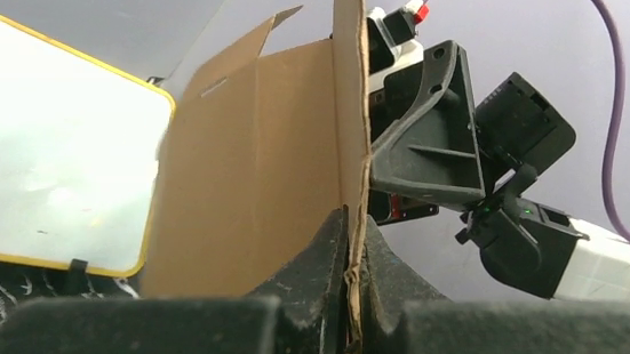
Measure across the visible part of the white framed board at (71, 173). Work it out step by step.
Actual span: about 21.1 cm
Opposite edges: (59, 268), (88, 56)
Span in the image = sqrt((88 - 59)^2 + (268 - 56)^2) = 214 px
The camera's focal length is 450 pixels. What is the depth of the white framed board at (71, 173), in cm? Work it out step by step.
Depth = focal length * actual span / span in the image = 450 * 21.1 / 214 = 44.4 cm
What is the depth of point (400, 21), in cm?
32.4
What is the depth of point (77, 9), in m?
0.585
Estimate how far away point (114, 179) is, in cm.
45.0
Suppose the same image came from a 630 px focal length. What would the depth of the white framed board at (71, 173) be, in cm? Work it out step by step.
Depth = focal length * actual span / span in the image = 630 * 21.1 / 214 = 62.1 cm
